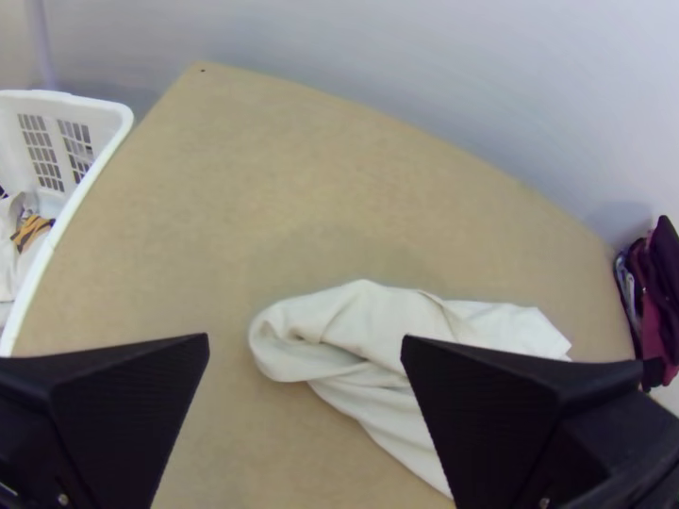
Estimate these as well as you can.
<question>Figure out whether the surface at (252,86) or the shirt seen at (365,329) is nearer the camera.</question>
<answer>shirt seen at (365,329)</answer>
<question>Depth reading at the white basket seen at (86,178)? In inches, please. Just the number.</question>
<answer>11.0</answer>
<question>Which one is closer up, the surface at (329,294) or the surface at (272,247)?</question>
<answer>surface at (329,294)</answer>
